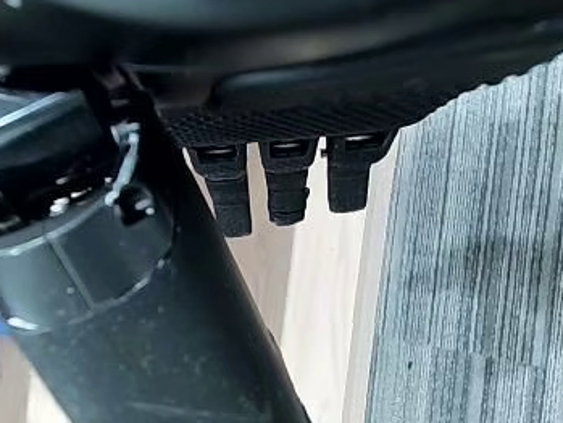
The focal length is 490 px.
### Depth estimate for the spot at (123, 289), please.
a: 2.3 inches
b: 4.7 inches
a

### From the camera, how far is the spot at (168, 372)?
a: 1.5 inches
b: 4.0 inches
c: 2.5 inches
c

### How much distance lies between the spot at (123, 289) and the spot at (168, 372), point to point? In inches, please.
0.5 inches

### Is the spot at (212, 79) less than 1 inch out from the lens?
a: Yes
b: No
b

